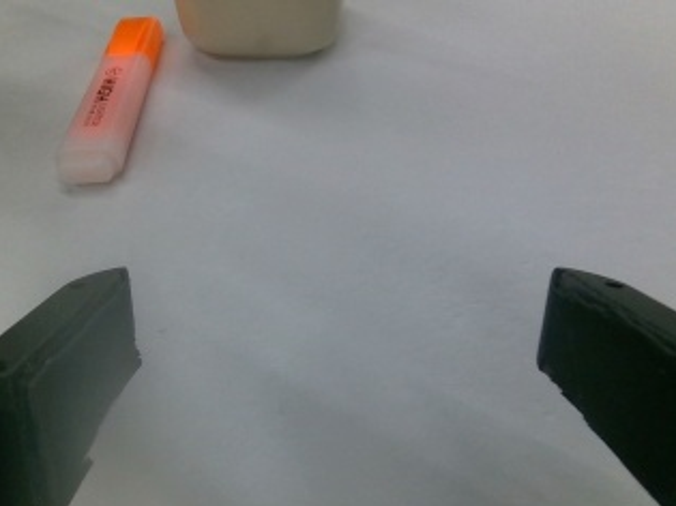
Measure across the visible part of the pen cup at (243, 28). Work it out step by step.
Physical size: about 7.4 cm
Opposite edges: (183, 28), (335, 28)
Apparent size = 335 - 183 = 152 px
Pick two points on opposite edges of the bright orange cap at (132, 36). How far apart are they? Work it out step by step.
Physical size: about 2.4 cm
Opposite edges: (114, 32), (162, 43)
Apparent size = sqrt((162 - 114)^2 + (43 - 32)^2) = 49 px
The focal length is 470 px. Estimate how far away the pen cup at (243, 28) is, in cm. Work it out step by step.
Distance = focal length * physical size / apparent size = 470 * 7.4 / 152 = 22.9 cm
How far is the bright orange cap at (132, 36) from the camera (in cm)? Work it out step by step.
Distance = focal length * physical size / apparent size = 470 * 2.4 / 49 = 23.0 cm
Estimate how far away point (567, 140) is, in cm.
18.8
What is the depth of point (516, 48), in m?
0.233
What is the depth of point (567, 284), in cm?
8.5
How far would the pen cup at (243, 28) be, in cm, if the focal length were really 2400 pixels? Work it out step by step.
Distance = focal length * physical size / apparent size = 2400 * 7.4 / 152 = 116.8 cm
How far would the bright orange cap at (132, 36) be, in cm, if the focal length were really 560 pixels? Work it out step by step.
Distance = focal length * physical size / apparent size = 560 * 2.4 / 49 = 27.4 cm
